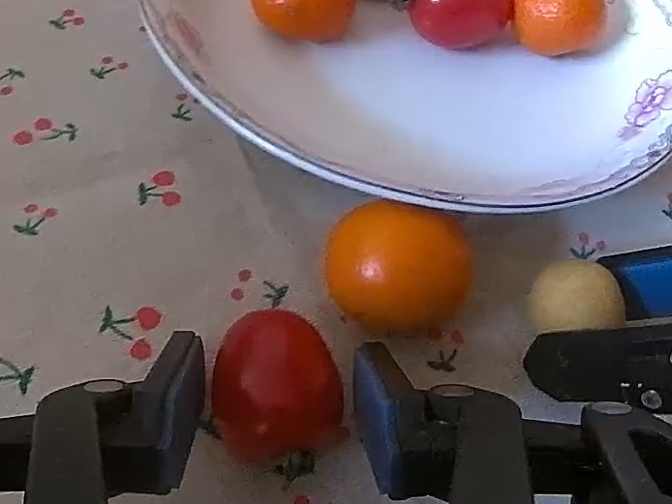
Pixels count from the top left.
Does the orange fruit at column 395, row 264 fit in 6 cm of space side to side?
Yes.
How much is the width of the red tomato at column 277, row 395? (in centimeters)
About 3 cm.
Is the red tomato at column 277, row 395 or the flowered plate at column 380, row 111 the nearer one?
The red tomato.
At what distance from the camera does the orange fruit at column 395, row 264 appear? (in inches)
About 6 in.
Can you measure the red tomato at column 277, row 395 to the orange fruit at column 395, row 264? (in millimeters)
About 39 mm.
